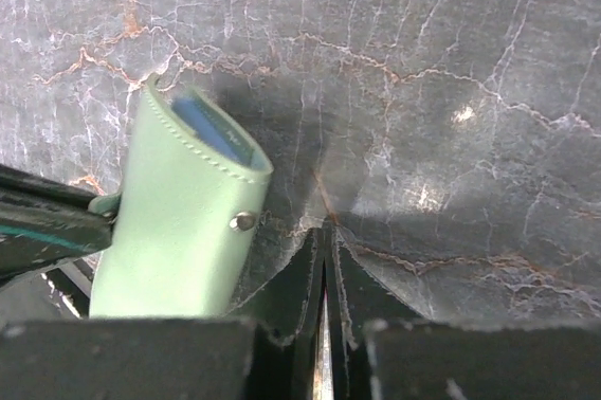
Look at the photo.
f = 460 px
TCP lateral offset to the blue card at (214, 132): left 3.5 cm
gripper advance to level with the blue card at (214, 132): 2.1 cm
